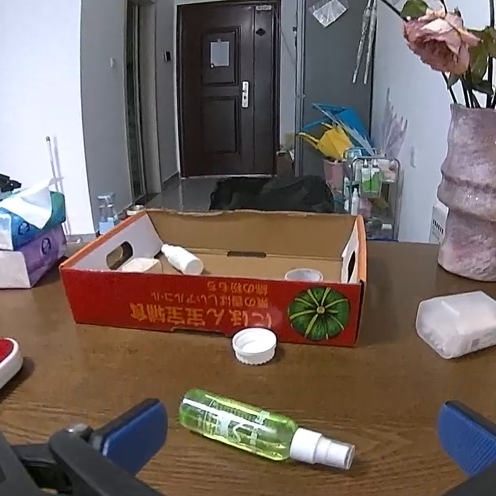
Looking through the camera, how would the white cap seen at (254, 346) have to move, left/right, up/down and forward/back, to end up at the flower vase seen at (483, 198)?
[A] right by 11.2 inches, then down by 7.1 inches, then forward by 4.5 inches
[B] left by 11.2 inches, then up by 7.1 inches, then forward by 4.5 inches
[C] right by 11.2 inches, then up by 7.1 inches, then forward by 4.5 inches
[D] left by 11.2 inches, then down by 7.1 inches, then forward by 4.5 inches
C
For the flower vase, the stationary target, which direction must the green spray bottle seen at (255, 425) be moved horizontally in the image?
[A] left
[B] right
B
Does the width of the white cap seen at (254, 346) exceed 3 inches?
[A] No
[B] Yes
A
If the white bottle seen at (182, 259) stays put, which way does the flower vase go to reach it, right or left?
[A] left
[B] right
A
